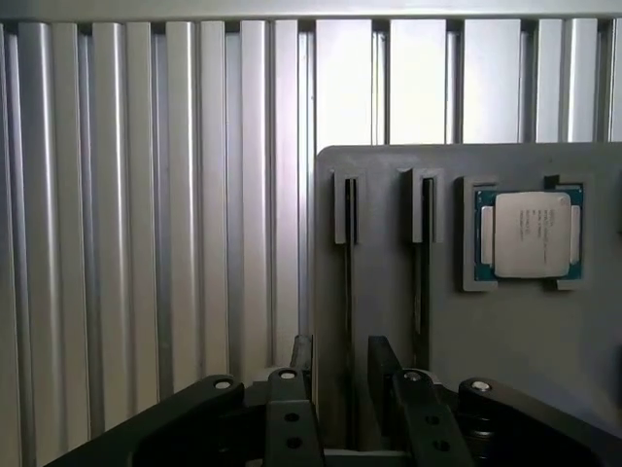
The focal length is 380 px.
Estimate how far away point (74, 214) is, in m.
0.212
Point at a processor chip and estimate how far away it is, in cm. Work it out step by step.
Location: (532, 219)
Edge pixels: (533, 192), (533, 277)
Size in the image = 277 - 192 = 85 px
Real size ~ 4.2 cm
Depth = focal length * real size / size in the image = 380 * 4.2 / 85 = 18.8 cm
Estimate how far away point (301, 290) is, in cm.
21.2
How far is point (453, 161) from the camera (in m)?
0.200
